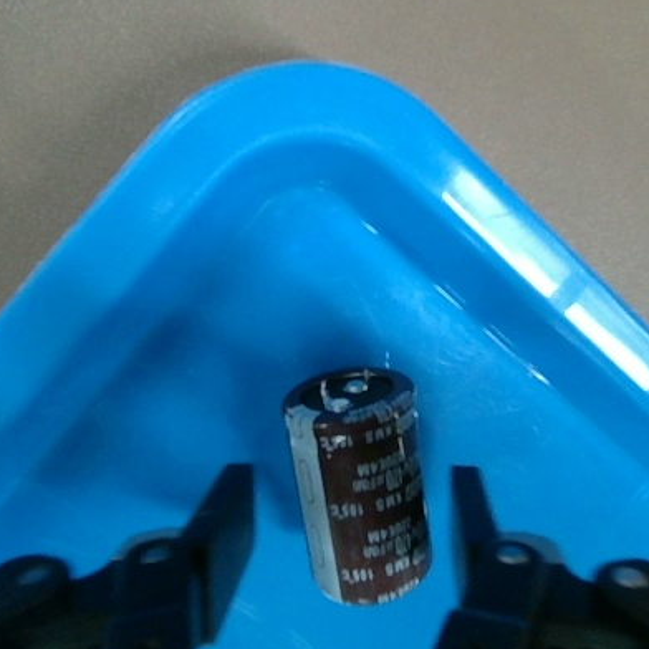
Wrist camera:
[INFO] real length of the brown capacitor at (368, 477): 0.052 metres
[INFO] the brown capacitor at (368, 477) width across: 0.028 metres
